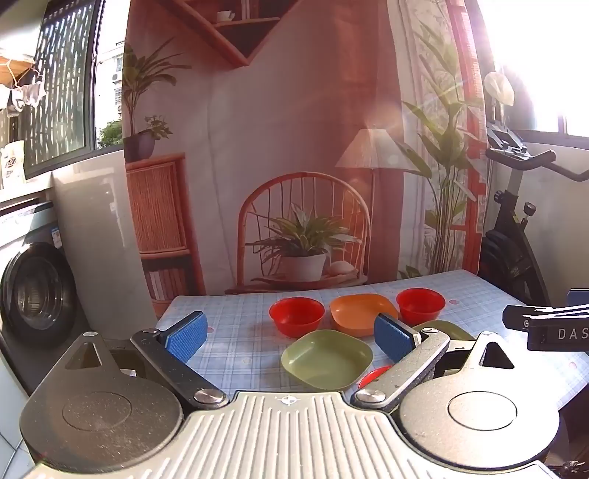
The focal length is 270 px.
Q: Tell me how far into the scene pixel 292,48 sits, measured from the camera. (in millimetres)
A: 643 millimetres
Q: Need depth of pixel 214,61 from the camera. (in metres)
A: 0.638 metres
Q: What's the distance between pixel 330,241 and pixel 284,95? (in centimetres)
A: 45.8 centimetres
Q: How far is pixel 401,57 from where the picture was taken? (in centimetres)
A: 66.7 centimetres
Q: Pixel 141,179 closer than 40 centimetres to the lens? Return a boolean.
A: False
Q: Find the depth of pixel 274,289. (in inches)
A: 34.5 inches
